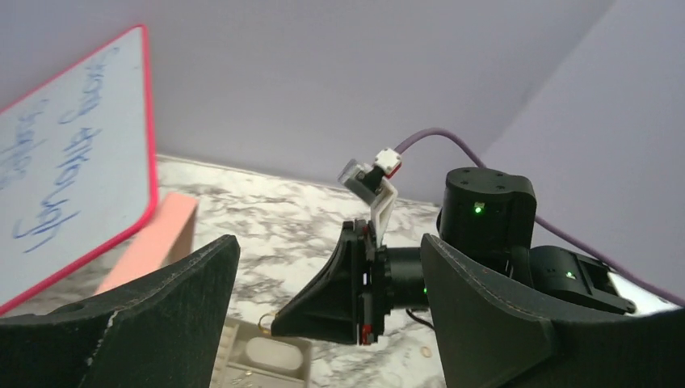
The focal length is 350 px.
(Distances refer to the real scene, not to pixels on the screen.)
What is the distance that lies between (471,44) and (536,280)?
618 millimetres

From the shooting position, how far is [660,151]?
68.8 cm

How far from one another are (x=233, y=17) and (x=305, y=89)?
0.184 meters

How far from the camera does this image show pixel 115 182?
320 mm

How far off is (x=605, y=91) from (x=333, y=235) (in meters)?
0.692

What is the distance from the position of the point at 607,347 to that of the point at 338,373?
1.814 ft

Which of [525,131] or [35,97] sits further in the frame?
[525,131]

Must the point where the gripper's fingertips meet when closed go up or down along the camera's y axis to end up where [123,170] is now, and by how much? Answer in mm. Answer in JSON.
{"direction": "up", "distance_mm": 45}

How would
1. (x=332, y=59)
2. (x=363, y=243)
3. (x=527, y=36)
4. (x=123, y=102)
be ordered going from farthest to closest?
(x=527, y=36), (x=332, y=59), (x=123, y=102), (x=363, y=243)

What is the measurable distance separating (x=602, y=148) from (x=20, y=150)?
1042 millimetres

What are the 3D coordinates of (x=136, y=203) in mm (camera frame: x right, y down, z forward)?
(-177, 4, 292)

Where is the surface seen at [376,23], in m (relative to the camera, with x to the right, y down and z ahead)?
(0.057, -0.323, 0.645)

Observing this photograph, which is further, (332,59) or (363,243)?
(332,59)

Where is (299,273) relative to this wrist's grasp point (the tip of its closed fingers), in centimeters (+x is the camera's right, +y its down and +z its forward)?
(-7.9, 12.0, 49.7)

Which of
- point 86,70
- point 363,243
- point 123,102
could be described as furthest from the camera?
point 86,70

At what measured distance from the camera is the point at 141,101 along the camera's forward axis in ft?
1.273

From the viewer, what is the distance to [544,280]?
27.5 centimetres

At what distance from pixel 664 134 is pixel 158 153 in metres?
1.007

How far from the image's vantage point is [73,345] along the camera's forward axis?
58 mm

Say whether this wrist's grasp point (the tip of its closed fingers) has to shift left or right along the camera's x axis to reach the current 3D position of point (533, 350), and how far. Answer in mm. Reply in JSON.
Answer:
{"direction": "right", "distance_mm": 41}

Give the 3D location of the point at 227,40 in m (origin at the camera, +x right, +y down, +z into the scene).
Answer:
(-0.200, -0.267, 0.587)

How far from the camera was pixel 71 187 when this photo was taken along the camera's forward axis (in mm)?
344

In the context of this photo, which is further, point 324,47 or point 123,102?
point 324,47

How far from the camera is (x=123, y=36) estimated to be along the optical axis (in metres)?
0.520

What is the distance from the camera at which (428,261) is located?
5.38 inches

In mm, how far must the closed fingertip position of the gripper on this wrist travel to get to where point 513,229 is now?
191

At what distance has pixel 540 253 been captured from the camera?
0.993ft
